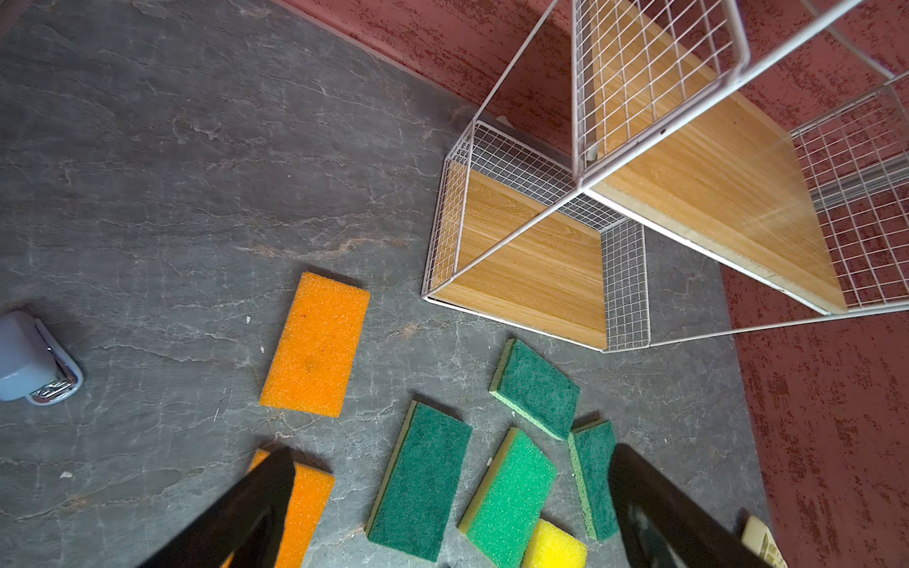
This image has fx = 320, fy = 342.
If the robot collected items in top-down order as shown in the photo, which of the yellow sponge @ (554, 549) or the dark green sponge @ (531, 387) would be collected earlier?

the dark green sponge

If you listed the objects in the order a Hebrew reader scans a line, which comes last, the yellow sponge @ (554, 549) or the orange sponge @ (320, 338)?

the orange sponge

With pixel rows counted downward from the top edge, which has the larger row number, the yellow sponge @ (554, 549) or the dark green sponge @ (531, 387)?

the yellow sponge

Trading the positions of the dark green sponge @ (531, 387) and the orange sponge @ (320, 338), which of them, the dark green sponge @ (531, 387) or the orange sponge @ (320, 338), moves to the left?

the dark green sponge

